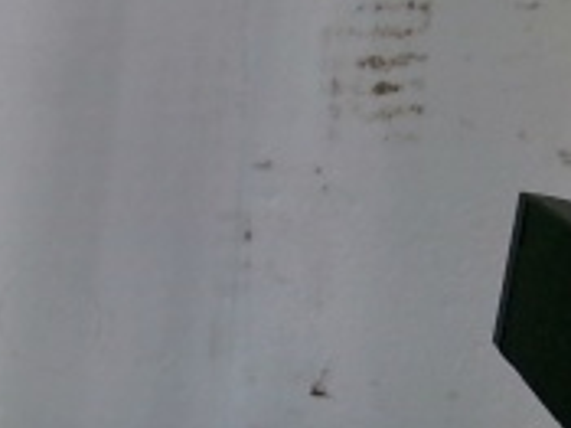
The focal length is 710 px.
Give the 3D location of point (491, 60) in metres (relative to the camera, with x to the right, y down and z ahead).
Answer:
(0.084, -0.064, 0.315)

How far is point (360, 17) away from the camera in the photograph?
0.31 meters

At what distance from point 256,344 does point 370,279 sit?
58 millimetres

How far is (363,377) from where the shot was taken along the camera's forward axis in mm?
322

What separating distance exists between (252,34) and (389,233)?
10.6 cm

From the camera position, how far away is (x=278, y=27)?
0.31m

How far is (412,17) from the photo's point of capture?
0.31 m

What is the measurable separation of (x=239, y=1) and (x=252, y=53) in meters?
0.02

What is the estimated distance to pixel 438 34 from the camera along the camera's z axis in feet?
1.03

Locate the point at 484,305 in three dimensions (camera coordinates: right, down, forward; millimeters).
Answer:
(84, 39, 321)

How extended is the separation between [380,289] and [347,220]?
0.03 meters

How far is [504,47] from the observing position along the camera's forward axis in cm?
31.5

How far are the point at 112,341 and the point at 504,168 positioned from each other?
18.8 centimetres

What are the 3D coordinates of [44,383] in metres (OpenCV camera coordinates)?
(-0.115, 0.081, 0.323)

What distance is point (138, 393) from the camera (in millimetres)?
323

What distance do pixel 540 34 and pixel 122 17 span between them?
7.01 inches

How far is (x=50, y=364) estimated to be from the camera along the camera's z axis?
32.3 cm

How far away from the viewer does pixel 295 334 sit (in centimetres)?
32.1
